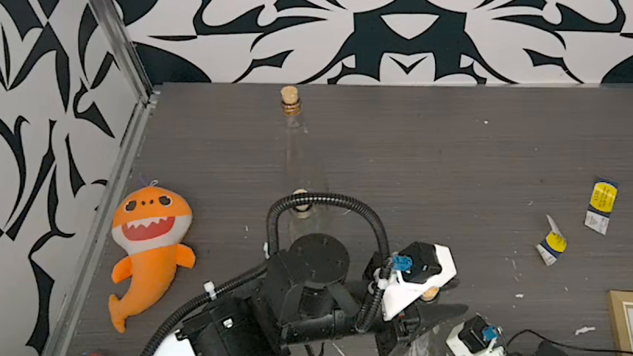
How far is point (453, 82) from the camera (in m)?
1.25
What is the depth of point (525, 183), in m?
1.07
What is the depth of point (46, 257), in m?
0.91
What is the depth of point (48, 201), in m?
0.94
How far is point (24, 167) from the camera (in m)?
0.88
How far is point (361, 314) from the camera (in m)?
0.56
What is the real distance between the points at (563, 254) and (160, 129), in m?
0.86
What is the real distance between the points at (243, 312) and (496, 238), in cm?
58.3
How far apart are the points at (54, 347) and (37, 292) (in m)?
0.10
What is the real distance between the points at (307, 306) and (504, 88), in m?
0.88
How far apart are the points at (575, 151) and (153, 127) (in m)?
0.89
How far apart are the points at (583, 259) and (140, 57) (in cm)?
98.2
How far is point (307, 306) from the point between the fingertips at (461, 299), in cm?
20.1
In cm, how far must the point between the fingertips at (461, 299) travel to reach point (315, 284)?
21.4
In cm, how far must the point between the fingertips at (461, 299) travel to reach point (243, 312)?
24.3
